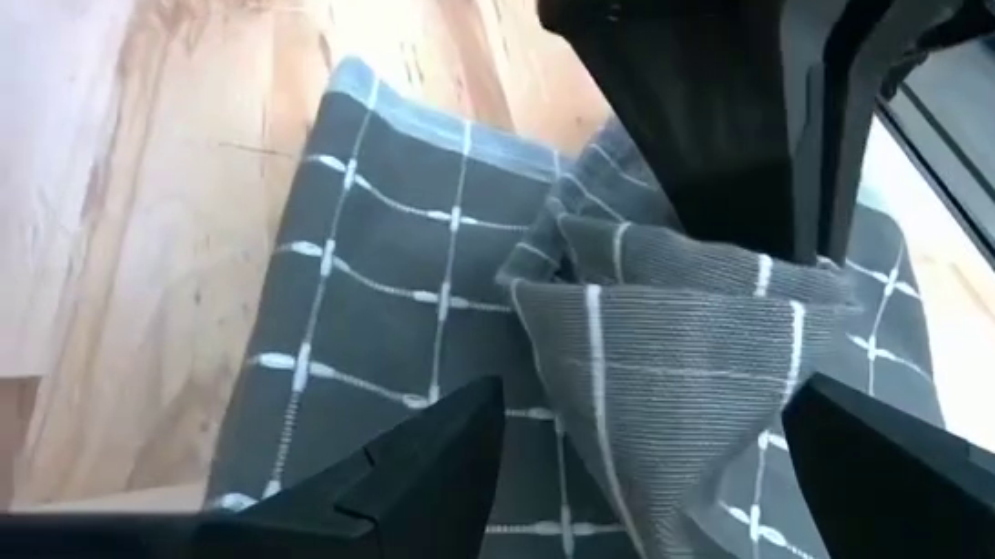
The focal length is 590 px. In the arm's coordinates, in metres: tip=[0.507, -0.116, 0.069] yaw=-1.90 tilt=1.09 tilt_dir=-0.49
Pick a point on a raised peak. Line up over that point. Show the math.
Raised peak: at (675, 310)
Where the gripper would land: (642, 400)
Error right in the image ≈ -0.003 m
Error up in the image ≈ 0.004 m
Image right, in the arm's axes = (cos(yaw), sin(yaw)) = (cos(-1.90), sin(-1.90)) = (-0.323, -0.946)
Image up, in the arm's axes = (-sin(yaw), cos(yaw)) = (0.946, -0.323)
Move = error right × image right + error up × image up = -0.003 × (-0.323, -0.946) + 0.004 × (0.946, -0.323) = (0.005, 0.002) m
Target = tip + move = (0.507, -0.116) + (0.005, 0.002) = (0.512, -0.114) m
Distance to move = √(0.005² + 0.002²) = 0.005 m
Lined up already (within 0.02 m)? 0.005 < 0.02, so yes
